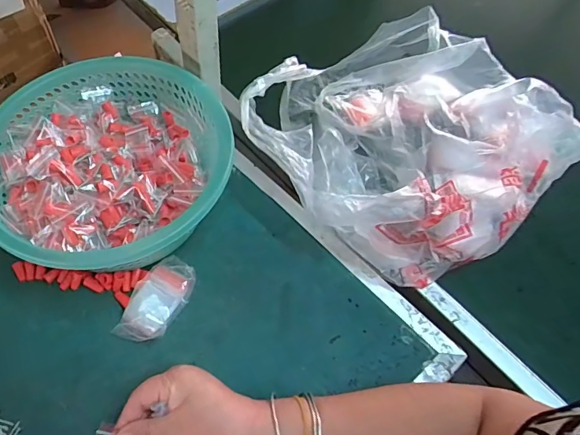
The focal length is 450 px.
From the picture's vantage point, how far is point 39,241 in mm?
423

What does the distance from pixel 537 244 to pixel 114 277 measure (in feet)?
1.540

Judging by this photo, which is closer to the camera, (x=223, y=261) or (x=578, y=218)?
(x=223, y=261)

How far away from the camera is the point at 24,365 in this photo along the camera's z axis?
1.393ft

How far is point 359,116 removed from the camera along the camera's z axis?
58.0cm

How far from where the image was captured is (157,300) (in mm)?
461

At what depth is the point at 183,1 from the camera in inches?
18.47

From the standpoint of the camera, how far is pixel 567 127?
56.1 centimetres

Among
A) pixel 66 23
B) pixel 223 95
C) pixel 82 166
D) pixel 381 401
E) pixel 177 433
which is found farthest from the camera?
pixel 66 23

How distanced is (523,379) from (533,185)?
0.213m

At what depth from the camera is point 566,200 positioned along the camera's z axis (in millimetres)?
580

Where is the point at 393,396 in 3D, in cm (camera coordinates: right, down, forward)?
(8.7, 15.5, 41.1)

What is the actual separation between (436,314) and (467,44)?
0.357 m

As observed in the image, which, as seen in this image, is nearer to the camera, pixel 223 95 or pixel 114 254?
pixel 114 254

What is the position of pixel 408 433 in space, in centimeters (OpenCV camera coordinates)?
(9.3, 17.5, 38.6)

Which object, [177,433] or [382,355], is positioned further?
[382,355]

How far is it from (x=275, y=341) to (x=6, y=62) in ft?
4.607

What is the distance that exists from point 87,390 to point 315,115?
0.430 m

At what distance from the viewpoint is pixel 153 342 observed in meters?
0.450

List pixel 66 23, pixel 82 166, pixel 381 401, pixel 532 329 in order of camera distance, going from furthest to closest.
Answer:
1. pixel 66 23
2. pixel 532 329
3. pixel 82 166
4. pixel 381 401

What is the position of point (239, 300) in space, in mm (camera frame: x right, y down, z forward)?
(-57, 90, 487)

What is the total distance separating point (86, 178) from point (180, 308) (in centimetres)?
17.4

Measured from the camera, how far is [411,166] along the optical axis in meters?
0.548
